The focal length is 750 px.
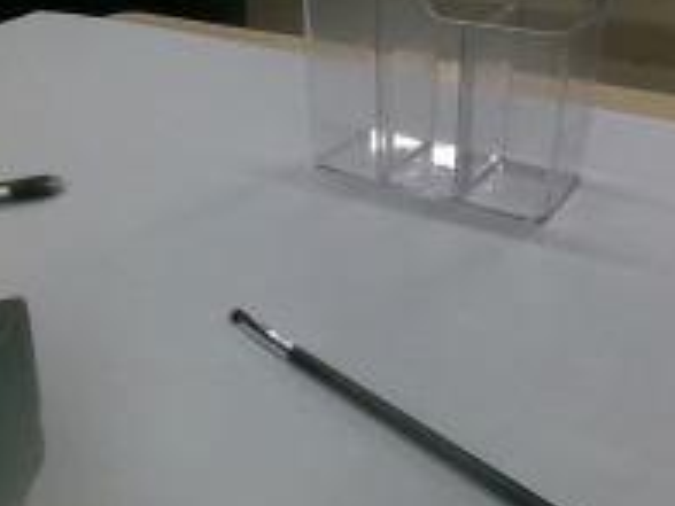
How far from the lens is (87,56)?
0.57 meters

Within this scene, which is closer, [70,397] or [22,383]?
[22,383]

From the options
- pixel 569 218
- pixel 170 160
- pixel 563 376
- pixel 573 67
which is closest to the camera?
pixel 563 376

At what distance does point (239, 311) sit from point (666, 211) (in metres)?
0.20

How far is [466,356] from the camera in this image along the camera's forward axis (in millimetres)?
260

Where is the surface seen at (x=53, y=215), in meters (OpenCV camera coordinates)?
(-0.137, -0.018, 0.361)

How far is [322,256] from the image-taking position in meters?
0.32

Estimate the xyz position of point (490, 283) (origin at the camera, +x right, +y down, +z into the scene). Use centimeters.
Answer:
(6.0, 1.2, 29.6)

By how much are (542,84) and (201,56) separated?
0.33 meters

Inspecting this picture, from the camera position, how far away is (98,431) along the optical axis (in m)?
0.24

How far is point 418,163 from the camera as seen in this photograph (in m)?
0.35

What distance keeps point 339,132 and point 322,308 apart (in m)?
0.12

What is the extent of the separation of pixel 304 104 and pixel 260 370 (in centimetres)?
24.9

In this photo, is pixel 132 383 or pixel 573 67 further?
pixel 573 67

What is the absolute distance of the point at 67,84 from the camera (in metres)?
0.52

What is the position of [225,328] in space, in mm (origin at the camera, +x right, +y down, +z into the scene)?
(-42, 28, 279)

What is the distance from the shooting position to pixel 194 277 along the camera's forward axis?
0.31 m

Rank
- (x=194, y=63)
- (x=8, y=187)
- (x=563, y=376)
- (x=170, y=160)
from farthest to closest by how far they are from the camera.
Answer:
(x=194, y=63)
(x=170, y=160)
(x=8, y=187)
(x=563, y=376)

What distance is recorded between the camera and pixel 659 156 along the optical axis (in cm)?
38.6

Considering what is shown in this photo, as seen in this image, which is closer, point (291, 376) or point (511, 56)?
point (291, 376)

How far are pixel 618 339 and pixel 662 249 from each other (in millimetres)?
69

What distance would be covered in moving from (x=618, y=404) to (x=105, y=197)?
0.26 meters

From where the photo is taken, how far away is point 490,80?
12.30 inches
